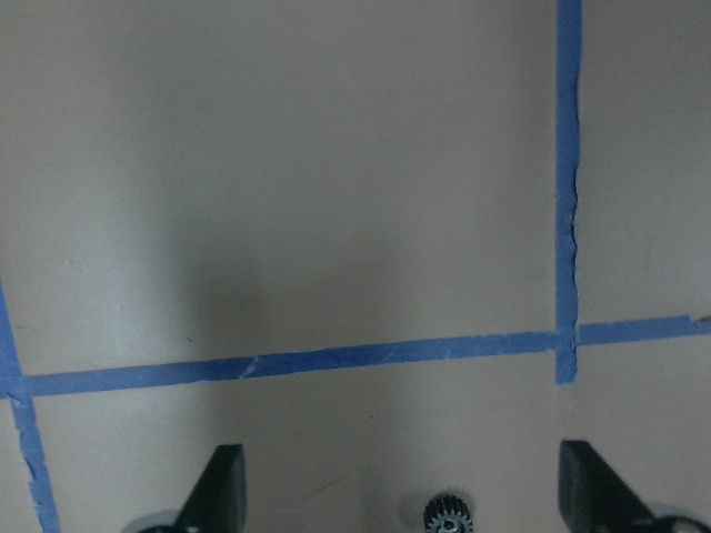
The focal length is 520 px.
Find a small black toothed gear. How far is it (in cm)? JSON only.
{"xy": [448, 515], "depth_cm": 23.4}
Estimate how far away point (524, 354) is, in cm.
22.8
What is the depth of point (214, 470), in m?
0.128
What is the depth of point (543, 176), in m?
0.213
